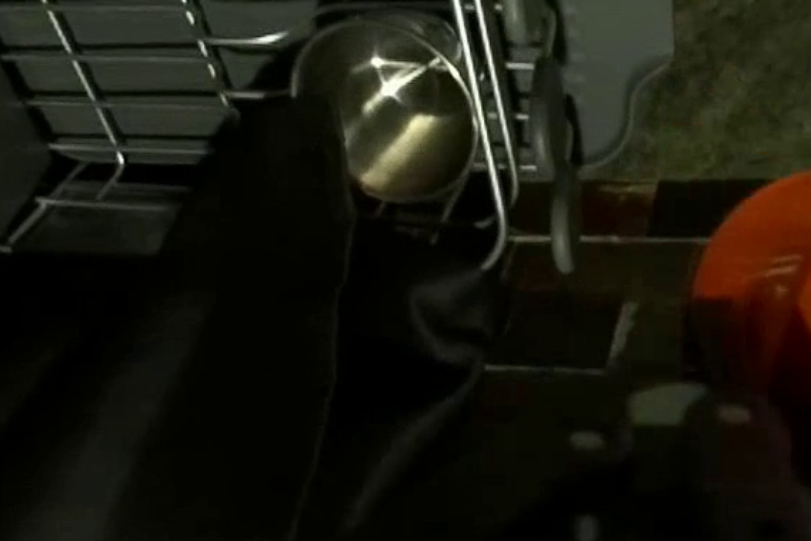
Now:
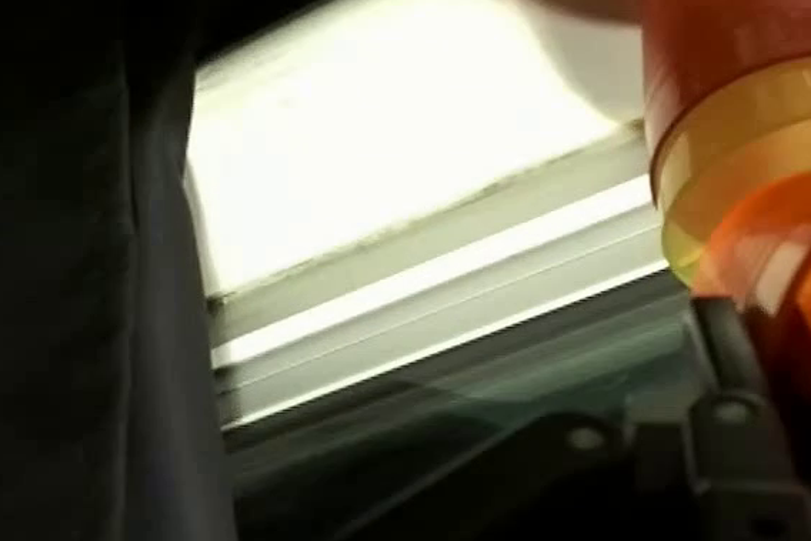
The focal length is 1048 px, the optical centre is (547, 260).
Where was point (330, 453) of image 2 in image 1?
out of view
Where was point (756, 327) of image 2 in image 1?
on the gripper
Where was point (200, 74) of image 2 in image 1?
out of view
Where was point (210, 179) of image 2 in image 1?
out of view
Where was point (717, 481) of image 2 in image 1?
on the gripper
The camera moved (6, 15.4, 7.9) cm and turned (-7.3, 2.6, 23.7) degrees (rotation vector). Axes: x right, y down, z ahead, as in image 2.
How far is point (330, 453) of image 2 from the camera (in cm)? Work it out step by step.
Same point in image 1: out of view, so can't triangulate
Estimated depth ~ 44.2 cm
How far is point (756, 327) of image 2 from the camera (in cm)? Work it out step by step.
Same point in image 1: it moves with the camera, so can't triangulate
Estimated depth ~ 16.0 cm
